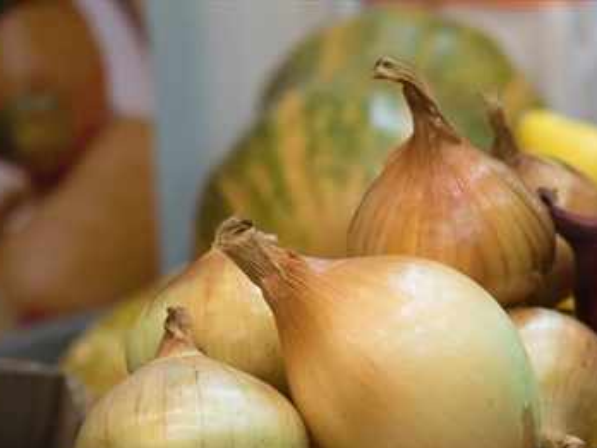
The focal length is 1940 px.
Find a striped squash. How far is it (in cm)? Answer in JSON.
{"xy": [316, 162], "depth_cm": 130.2}
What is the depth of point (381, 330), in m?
0.734
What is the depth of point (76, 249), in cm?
144.7
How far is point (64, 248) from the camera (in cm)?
143.5
